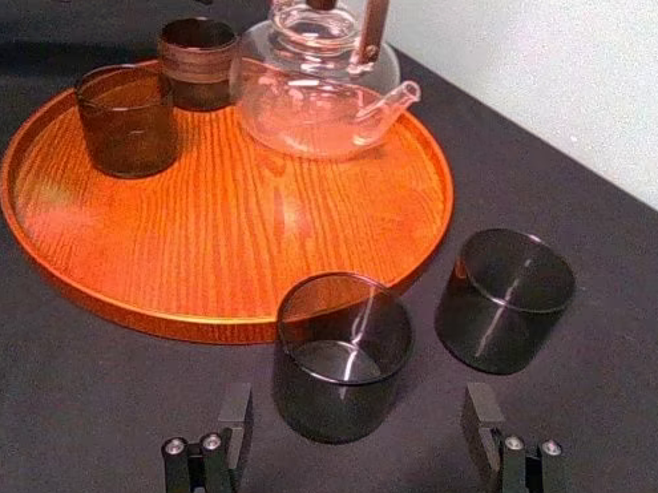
**Question:** Let me know the depth of the surface at (380,45). Round it. Tell me briefly.
**Answer:** Somewhere near 16 inches.

**Question:** Estimate the distance between the camera and the surface at (415,97). Round it. Tell me briefly.
**Answer:** 14 inches from the camera.

**Question:** How far apart, point to point, are the surface at (380,45) and the surface at (590,19)? Round it. Tell me briefly.
**Answer:** Close to 7 inches.

**Question:** The surface at (208,52): more than 9.3 inches from the lens or not?
**Answer:** yes

